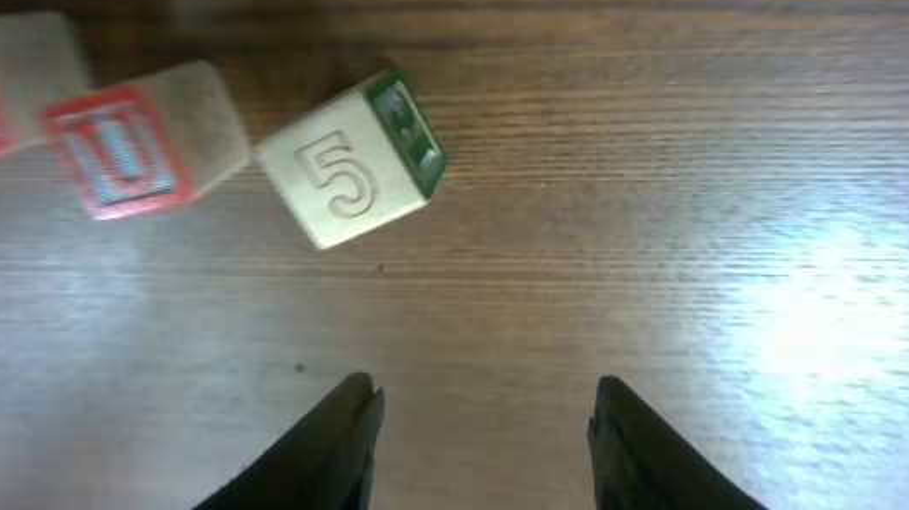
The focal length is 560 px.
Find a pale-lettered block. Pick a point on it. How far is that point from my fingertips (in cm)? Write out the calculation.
Where the fingertips would meet: at (480, 403), depth ~ 9.5 cm
Pale-lettered block: at (148, 138), depth ~ 13.4 cm
Ahead = object depth - fingertip depth = 13.4 - 9.5 = 3.9 cm
Right of the fingertips ~ -8.0 cm
Down from the fingertips ~ -4.9 cm
Total distance = sqrt(ahead**2 + right**2 + down**2) = sqrt(3.9**2 + (-8.0)**2 + (-4.9)**2) = 10.2 cm
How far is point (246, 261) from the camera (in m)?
0.184
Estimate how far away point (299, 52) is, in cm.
15.6
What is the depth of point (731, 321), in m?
0.170
